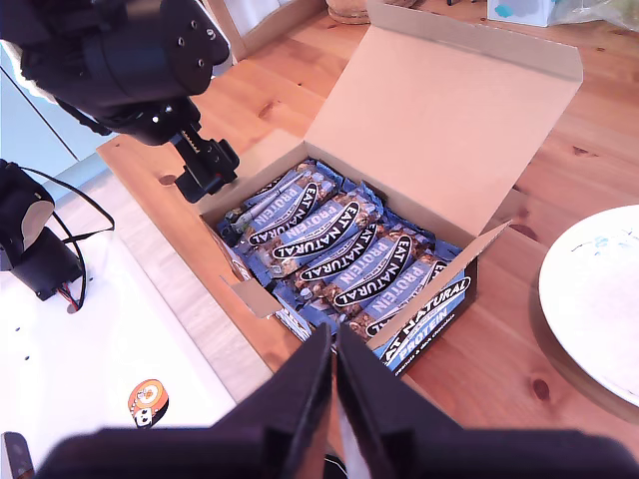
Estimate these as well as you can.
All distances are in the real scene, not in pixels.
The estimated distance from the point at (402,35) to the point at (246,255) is 27.0 cm.
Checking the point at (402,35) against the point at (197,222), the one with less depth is the point at (402,35).
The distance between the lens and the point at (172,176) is 66.9 cm.
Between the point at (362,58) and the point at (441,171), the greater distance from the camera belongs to the point at (362,58).
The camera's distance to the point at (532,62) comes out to 36.2 cm.
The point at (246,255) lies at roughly 43.5 cm from the camera.
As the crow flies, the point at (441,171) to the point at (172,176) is 43.2 cm.
